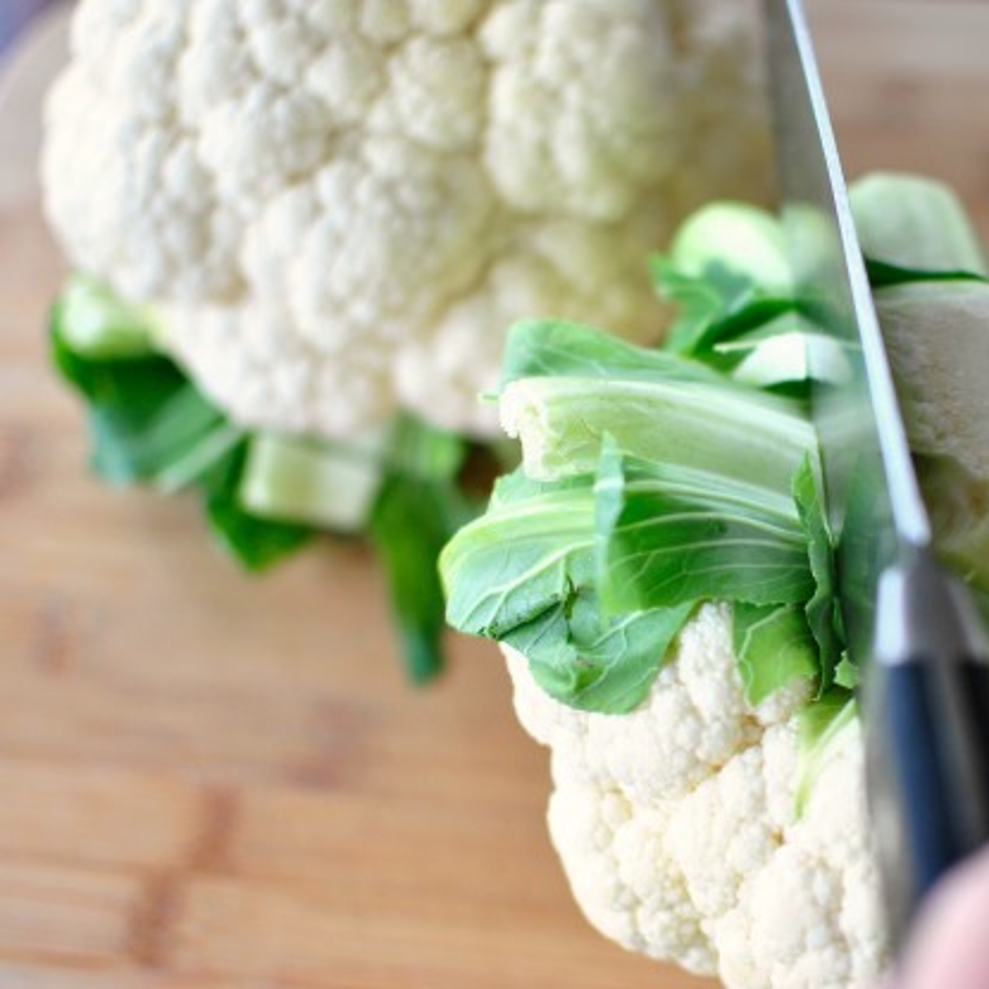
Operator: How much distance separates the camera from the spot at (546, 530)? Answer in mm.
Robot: 523 millimeters
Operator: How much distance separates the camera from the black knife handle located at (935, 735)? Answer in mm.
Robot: 391 millimeters
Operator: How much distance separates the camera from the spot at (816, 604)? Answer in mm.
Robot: 507 millimeters
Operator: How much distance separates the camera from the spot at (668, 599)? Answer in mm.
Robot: 506 millimeters
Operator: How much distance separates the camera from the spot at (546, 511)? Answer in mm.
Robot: 524 millimeters
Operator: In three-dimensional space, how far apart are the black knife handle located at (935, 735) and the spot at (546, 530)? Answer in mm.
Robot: 152 millimeters
